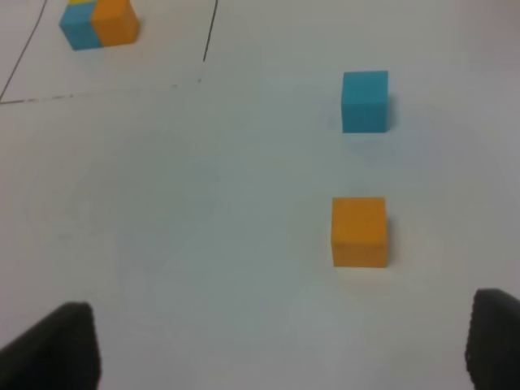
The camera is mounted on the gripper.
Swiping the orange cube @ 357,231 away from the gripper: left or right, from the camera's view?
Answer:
right
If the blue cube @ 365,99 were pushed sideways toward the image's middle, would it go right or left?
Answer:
left
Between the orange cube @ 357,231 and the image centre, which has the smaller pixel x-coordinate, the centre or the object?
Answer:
the centre
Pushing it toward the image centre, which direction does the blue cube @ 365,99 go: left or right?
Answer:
left
